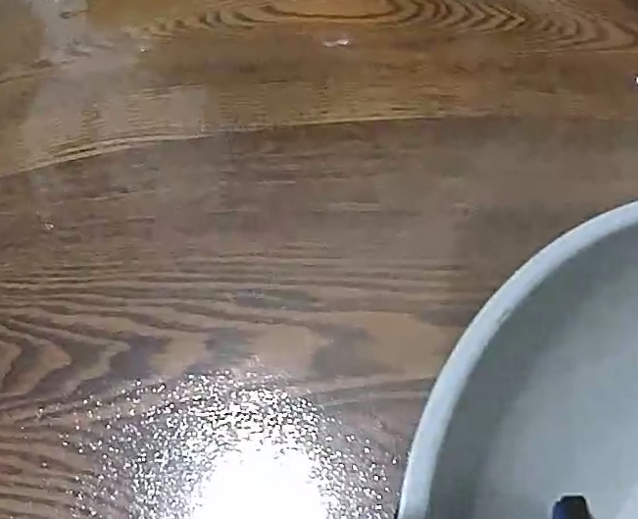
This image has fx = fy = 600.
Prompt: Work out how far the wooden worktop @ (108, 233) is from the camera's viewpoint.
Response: approx. 20.1 centimeters

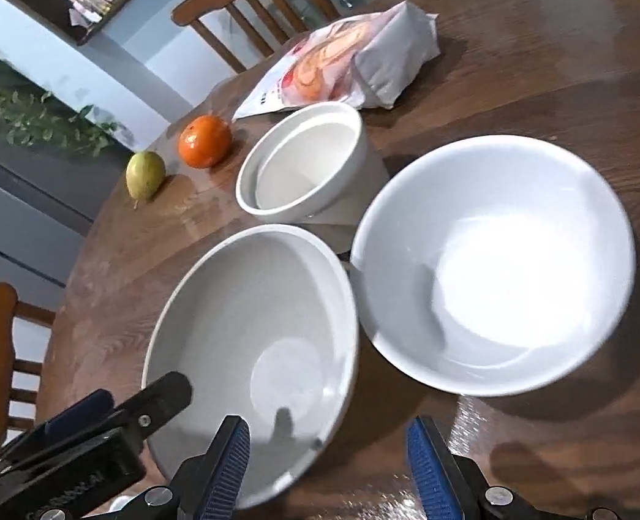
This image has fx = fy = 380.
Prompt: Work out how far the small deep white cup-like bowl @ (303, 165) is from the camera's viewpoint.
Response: approx. 24.3 centimeters

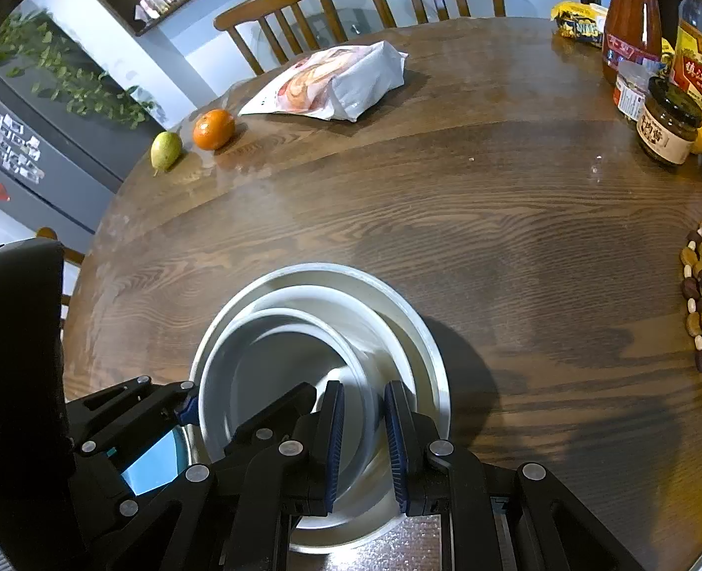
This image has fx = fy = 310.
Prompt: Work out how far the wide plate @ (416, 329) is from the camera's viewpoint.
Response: approx. 12.3 centimeters

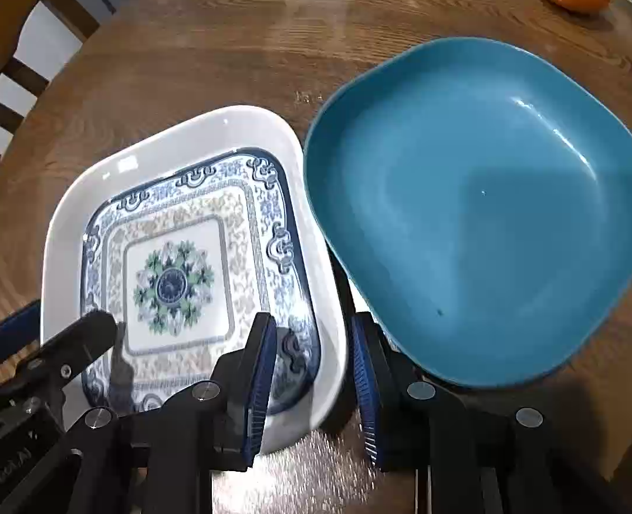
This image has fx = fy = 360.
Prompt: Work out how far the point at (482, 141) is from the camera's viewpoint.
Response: approx. 13.9 centimeters

